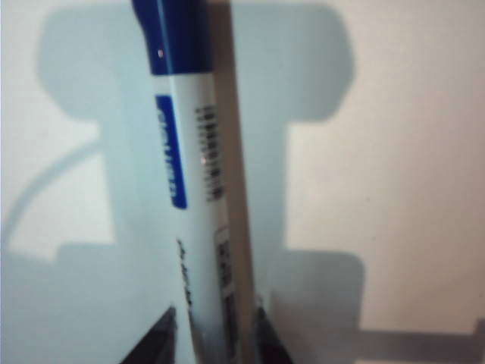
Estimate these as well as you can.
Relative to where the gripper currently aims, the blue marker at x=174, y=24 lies 0.7 cm left and 7.3 cm up.
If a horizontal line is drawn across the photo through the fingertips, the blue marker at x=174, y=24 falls above it.
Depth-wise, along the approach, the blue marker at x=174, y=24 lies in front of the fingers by 1.9 cm.
